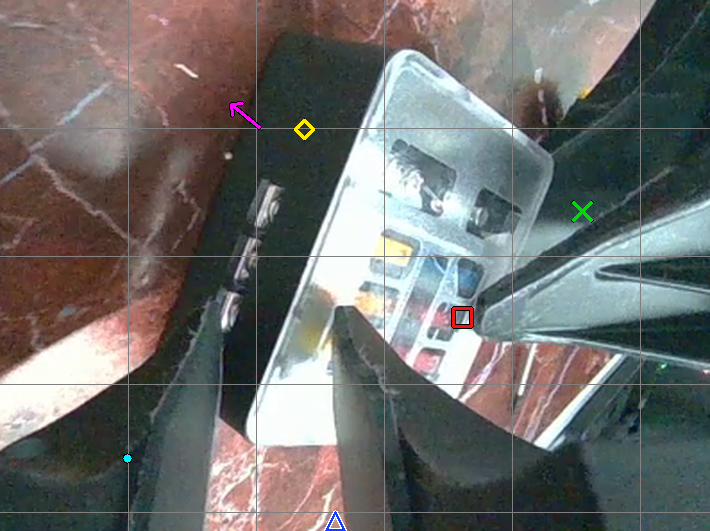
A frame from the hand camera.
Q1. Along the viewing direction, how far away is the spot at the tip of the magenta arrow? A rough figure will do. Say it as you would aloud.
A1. Six inches

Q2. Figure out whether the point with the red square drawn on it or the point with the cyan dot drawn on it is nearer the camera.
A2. The point with the cyan dot drawn on it

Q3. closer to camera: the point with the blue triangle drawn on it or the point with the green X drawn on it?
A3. The point with the green X drawn on it

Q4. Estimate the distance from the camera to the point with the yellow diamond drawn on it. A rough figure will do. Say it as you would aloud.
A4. Six inches

